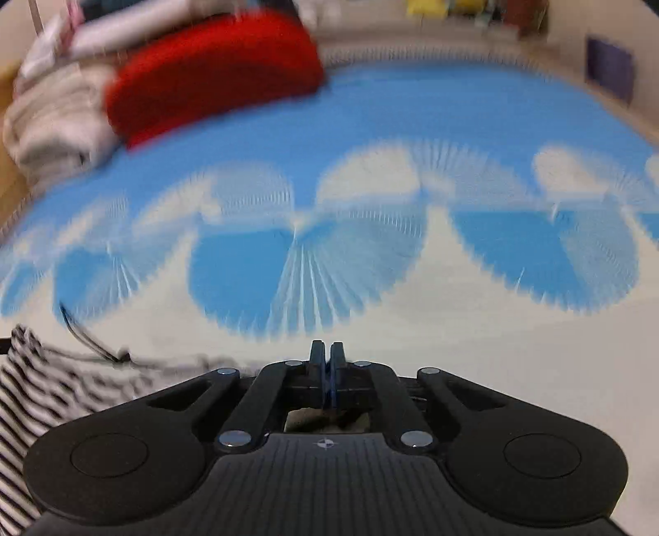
The range from the camera to the spot at pixel (252, 292) is 28 centimetres.
As far as I can tell, the red blanket at (214, 69) is 52 centimetres from the camera.
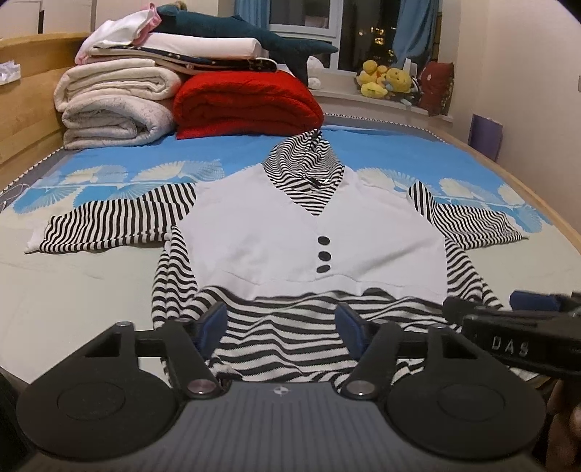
The range from the camera to the spot at pixel (202, 449) is 4 centimetres.
As far as I can tell, the bed at (90, 291) is 32 centimetres from the camera.
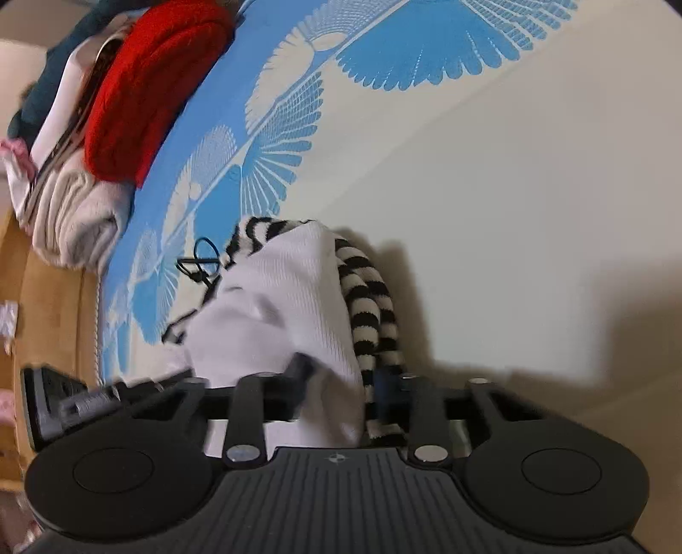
The range from the camera to the spot at pixel (284, 139) is 31 centimetres.
As far as I can tell, the striped sock at (366, 307) is 15 centimetres from the camera.
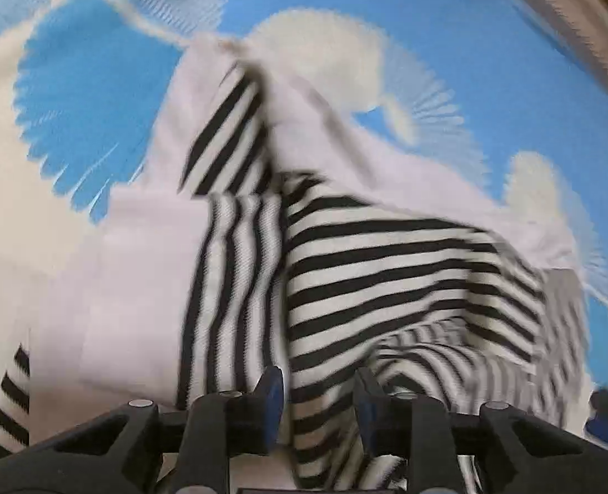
The range from the camera to the spot at pixel (607, 67) is 93 centimetres.
As far as I can tell, the spot at pixel (10, 140) is 20 centimetres from the camera.
